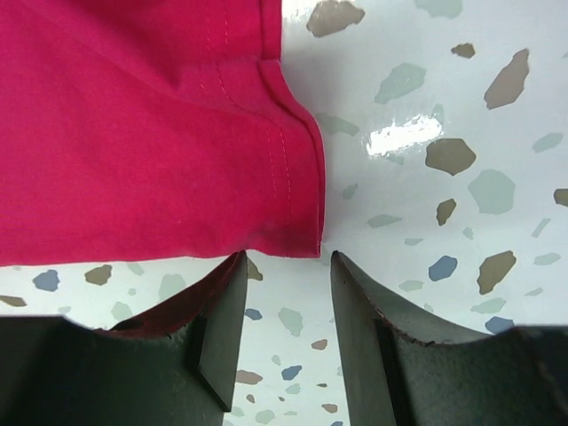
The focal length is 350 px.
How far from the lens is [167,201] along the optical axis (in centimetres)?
16.5

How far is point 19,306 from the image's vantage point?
0.663 ft

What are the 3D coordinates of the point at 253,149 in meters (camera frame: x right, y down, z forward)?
(-0.016, -0.030, 0.150)

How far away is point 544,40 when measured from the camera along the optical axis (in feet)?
0.418

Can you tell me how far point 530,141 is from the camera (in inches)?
5.64

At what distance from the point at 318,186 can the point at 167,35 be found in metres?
0.084

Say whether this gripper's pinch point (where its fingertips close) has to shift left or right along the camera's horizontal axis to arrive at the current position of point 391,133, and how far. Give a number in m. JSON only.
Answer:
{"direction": "right", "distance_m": 0.044}

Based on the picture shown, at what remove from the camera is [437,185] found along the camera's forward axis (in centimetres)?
15.4

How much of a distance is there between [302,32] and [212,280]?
0.097 metres

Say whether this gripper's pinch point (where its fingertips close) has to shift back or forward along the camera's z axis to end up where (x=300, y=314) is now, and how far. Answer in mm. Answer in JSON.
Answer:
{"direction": "forward", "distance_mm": 42}

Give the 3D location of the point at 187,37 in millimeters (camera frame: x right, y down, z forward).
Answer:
(-39, -69, 131)

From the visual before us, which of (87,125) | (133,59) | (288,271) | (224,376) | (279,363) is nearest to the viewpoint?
(224,376)

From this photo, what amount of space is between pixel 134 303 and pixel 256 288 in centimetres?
7.1

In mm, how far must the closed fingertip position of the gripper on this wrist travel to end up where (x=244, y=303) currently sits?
26

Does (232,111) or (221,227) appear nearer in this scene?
(232,111)

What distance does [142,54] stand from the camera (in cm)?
12.7

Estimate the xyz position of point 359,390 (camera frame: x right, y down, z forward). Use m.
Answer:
(0.017, 0.044, 0.088)

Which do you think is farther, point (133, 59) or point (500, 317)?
point (500, 317)

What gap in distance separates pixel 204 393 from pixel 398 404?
4.2 centimetres

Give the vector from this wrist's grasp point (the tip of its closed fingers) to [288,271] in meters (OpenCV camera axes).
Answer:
(0.000, 0.009, 0.030)

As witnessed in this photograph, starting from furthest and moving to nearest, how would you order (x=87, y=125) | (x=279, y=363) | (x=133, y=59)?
(x=279, y=363) > (x=87, y=125) > (x=133, y=59)

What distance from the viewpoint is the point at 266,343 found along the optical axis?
0.202 meters

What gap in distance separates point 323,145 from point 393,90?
1.39 inches

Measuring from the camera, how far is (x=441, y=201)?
15.8 centimetres

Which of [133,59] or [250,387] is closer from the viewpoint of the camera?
[133,59]

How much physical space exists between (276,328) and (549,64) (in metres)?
0.174

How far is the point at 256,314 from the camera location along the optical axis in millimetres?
193
